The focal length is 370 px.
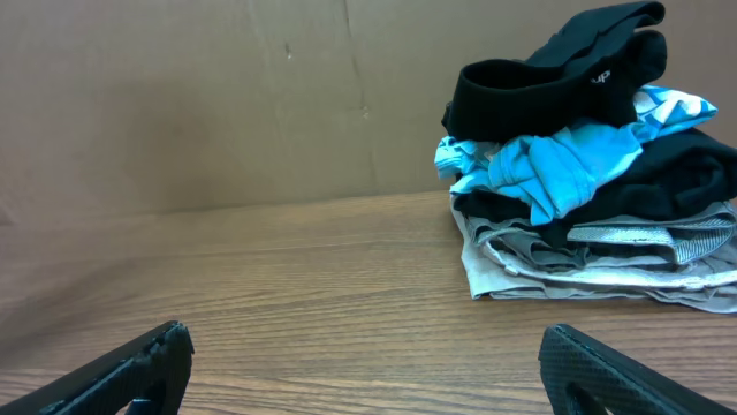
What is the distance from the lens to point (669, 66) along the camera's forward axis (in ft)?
1.71

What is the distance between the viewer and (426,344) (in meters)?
0.34

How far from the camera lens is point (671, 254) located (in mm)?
318

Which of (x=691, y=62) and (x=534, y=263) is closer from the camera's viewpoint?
(x=534, y=263)

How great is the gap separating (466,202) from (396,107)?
0.871ft

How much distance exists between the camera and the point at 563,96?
0.29 metres

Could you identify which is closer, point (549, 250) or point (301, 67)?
point (549, 250)

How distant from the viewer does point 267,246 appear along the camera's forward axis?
54.8 centimetres

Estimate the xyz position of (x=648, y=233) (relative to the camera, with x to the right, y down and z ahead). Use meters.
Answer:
(0.246, 0.024, 0.321)

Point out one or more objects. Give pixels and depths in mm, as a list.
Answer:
- brown wall (230, 104): 623 mm
- black shirt (553, 84): 286 mm
- blue tee (553, 156): 322 mm

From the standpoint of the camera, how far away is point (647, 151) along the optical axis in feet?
1.07

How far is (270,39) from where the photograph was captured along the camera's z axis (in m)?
0.57

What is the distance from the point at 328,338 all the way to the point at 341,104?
37.9 cm

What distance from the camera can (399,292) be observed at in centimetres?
40.8

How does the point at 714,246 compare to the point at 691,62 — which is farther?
the point at 691,62

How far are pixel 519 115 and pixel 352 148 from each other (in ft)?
1.17

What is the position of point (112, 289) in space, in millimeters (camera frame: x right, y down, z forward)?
(-344, 114, 504)

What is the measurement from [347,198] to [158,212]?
0.39 m
